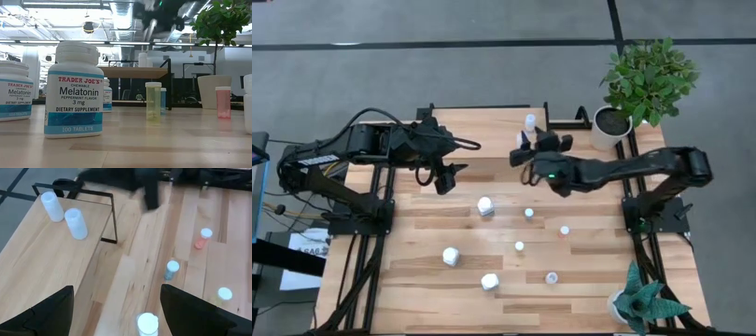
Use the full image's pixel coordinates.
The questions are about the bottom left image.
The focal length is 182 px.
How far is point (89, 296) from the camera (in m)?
0.47
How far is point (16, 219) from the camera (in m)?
1.75
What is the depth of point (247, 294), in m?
0.42
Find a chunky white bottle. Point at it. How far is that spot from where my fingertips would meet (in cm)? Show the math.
Where the fingertips would meet: pixel (117, 293), depth ≈ 11.0 cm
Chunky white bottle: pixel (147, 326), depth ≈ 34.3 cm
Ahead = object depth - fingertip depth = 34.3 - 11.0 = 23.3 cm
Right of the fingertips ≈ 8.0 cm
Down from the fingertips ≈ 10.3 cm
Total distance = √(ahead² + right² + down²) = √(23.3² + 8.0² + 10.3²) = 26.7 cm
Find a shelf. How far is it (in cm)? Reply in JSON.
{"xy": [51, 243], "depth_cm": 38.5}
